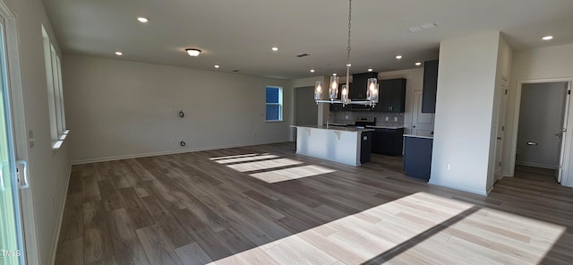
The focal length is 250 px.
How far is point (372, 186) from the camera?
14.1 feet

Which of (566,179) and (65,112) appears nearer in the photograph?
(566,179)

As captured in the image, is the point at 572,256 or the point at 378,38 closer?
the point at 572,256

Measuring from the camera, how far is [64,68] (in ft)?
17.8

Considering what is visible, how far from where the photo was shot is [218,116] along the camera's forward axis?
797 cm

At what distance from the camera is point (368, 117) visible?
8125mm

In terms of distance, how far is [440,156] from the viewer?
14.4 feet

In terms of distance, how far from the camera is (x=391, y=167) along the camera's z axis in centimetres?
568

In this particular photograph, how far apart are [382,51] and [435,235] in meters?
3.51

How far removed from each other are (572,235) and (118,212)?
5.22 meters

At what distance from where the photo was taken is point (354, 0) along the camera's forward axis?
2666 mm

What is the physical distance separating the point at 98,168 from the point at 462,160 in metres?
6.99

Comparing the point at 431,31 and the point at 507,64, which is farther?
the point at 507,64

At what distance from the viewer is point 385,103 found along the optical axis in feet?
24.2

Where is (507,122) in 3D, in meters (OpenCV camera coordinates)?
(4.43, -0.21, 5.01)

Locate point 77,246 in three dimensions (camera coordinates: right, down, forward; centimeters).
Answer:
(-201, 110, 240)

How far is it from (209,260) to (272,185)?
2.15 metres

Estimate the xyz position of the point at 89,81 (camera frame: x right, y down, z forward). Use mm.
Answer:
(-4527, -1186, 5758)

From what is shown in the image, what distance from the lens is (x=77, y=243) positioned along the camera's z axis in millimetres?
2461

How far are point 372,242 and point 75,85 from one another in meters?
6.73

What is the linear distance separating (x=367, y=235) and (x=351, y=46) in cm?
327

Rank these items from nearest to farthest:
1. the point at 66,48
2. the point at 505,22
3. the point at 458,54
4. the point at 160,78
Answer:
the point at 505,22 < the point at 458,54 < the point at 66,48 < the point at 160,78

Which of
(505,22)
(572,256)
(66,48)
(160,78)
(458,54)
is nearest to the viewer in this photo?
(572,256)
